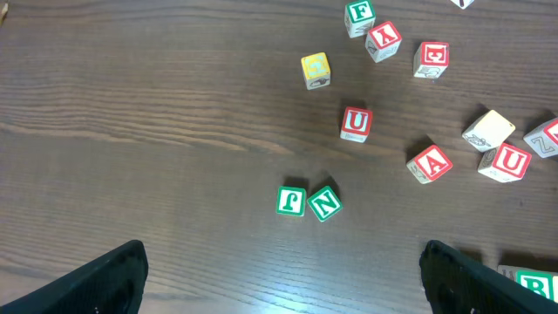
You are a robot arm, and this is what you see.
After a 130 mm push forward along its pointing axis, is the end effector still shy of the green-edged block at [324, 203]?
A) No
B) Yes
B) Yes
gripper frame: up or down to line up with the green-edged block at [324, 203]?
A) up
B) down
B) down
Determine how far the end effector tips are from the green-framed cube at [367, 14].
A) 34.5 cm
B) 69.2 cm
A) 34.5 cm
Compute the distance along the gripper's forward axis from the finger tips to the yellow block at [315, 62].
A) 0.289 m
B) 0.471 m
A) 0.289 m
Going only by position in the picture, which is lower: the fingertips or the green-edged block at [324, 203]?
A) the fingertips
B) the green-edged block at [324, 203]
A) the fingertips
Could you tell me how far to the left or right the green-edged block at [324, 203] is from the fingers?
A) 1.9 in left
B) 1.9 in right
B) 1.9 in right
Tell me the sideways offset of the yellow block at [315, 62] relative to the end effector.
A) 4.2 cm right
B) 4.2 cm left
A) 4.2 cm right
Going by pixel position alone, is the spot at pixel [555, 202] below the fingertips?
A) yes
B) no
B) no
